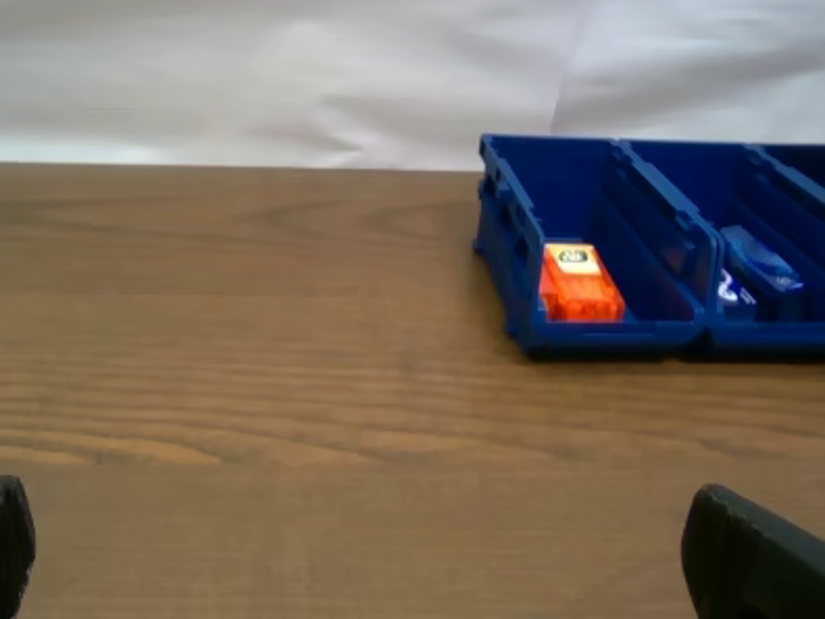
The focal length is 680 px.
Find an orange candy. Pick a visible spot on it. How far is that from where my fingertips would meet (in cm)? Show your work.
Where the fingertips would meet: at (345, 525), depth ≈ 9.6 cm
Orange candy: at (580, 282), depth ≈ 40.1 cm
Ahead = object depth − fingertip depth = 40.1 − 9.6 = 30.5 cm
Right of the fingertips ≈ 14.0 cm
Down from the fingertips ≈ -3.1 cm
Straight-line distance = √(ahead² + right² + down²) = √(30.5² + 14.0² + (-3.1)²) = 33.7 cm
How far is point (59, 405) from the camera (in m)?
0.355
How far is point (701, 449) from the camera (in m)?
0.342
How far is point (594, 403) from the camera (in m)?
0.369
